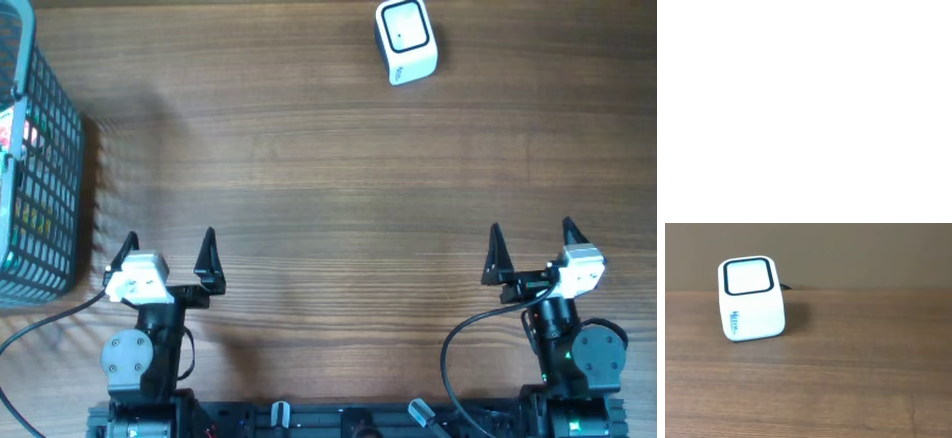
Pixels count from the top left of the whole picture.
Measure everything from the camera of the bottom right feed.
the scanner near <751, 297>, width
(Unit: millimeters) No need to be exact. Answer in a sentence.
In reality, the scanner near <751, 297> is 89 millimetres wide.
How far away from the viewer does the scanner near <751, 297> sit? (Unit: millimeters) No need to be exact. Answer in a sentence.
The depth of the scanner near <751, 297> is 475 millimetres.
